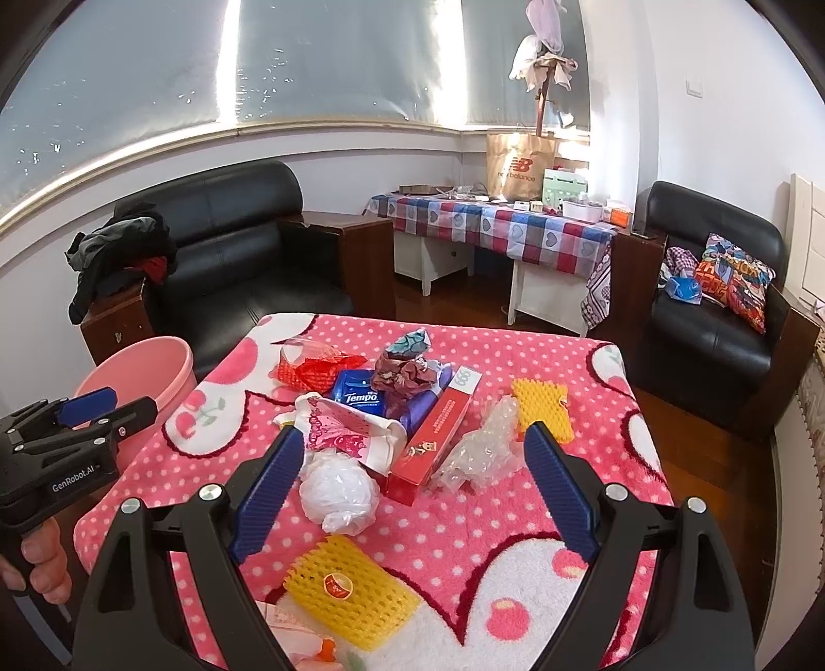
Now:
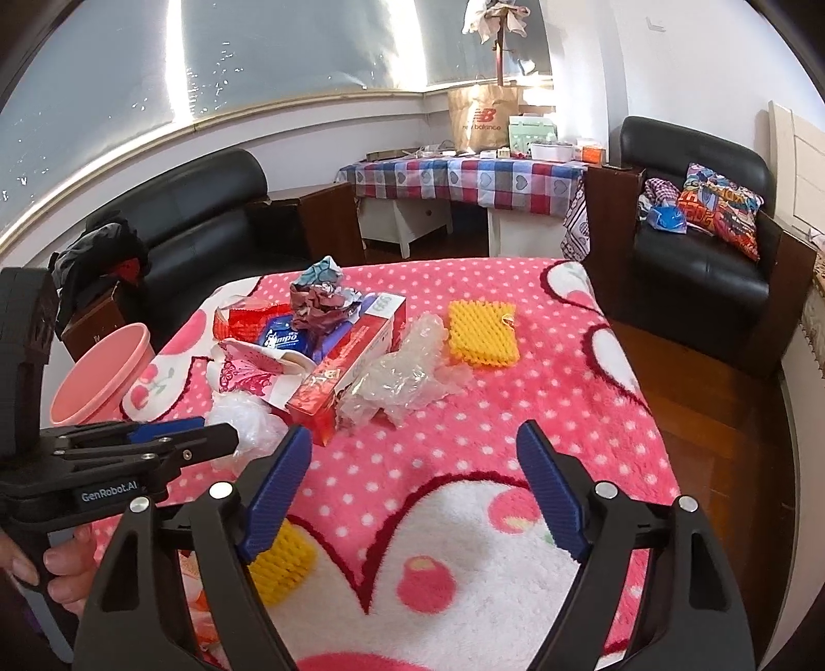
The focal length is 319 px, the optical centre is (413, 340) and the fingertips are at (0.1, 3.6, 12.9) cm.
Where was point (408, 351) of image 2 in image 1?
[491, 429]
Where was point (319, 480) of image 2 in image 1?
[409, 537]
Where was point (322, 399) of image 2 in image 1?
[423, 470]
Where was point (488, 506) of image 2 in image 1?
[551, 559]
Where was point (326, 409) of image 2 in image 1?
[426, 479]
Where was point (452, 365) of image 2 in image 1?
[521, 440]
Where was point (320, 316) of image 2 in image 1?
[413, 387]
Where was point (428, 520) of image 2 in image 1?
[507, 570]
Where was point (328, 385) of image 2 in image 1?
[427, 457]
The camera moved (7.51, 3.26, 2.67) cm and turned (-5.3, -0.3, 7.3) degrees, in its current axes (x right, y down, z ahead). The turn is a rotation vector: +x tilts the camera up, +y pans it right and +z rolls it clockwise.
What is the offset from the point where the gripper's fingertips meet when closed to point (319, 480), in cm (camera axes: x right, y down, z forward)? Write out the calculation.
Match in image 1: (409, 537)
Lens distortion: too large to triangulate
Estimated depth ≈ 18.3 cm
Right of the camera ≈ -6.0 cm
Down from the camera ≈ 8.9 cm
From the fingertips = (right, down, depth) - fingertips = (-6.0, 8.9, 18.3) - (0.1, 3.6, 12.9) = (-6.1, 5.3, 5.4) cm
Between the fingers? no
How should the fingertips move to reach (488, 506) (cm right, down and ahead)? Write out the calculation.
Match in image 1: (551, 559)
Lens distortion: too large to triangulate
Estimated depth ≈ 15.5 cm
Right of the camera ≈ 4.1 cm
Down from the camera ≈ 9.1 cm
From the fingertips = (right, down, depth) - fingertips = (4.1, 9.1, 15.5) - (0.1, 3.6, 12.9) = (4.0, 5.5, 2.6) cm
Between the fingers? no
